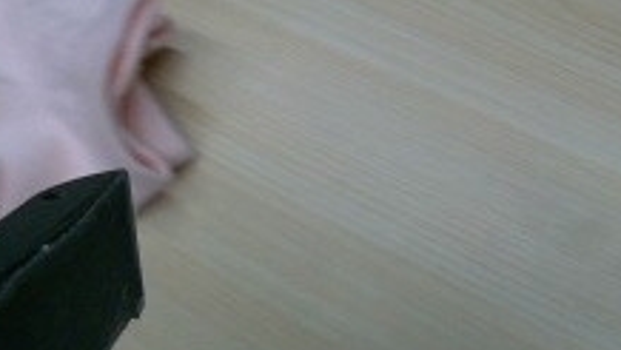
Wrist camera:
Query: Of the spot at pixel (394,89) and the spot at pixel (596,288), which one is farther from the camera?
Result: spot at pixel (394,89)
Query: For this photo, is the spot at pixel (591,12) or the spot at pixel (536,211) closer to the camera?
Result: spot at pixel (536,211)
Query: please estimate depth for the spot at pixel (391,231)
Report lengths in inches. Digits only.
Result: 6.9
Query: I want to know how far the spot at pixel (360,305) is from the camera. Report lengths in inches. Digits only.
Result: 6.6
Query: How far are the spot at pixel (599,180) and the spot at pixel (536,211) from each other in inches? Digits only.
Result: 0.8
